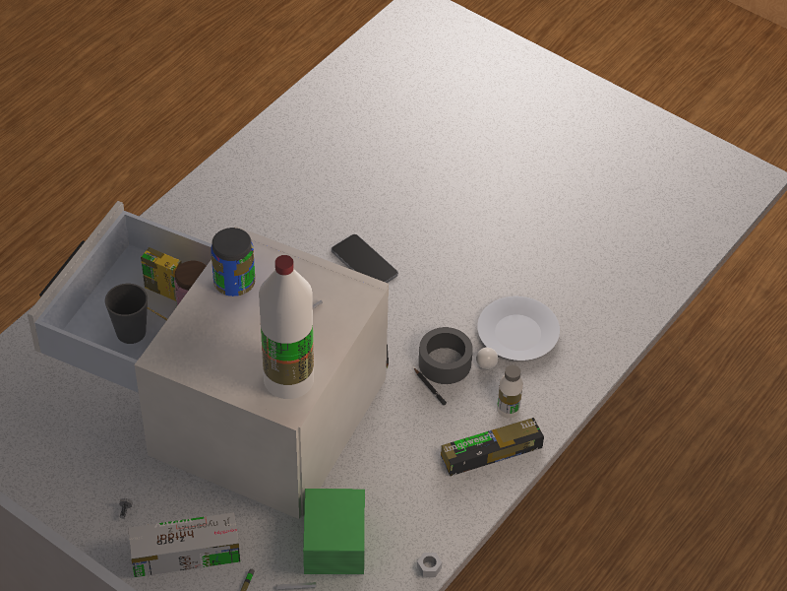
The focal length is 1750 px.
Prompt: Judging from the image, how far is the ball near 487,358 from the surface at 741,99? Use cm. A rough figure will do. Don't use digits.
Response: One hundred seventy-eight centimetres

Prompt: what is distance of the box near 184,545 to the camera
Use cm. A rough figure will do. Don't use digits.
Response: Three hundred eight centimetres

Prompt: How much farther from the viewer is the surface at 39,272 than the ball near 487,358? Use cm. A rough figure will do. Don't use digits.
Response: Ninety-nine centimetres

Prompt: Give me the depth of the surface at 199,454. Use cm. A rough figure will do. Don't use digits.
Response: Three hundred nineteen centimetres

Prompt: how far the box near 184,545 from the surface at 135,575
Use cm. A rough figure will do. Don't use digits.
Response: Eleven centimetres

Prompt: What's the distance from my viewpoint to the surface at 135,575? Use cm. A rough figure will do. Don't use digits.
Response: Three hundred eleven centimetres

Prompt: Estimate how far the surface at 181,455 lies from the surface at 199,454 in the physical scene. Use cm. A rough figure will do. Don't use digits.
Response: Five centimetres

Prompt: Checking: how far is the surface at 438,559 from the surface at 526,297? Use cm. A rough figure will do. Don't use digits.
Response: Sixty-four centimetres

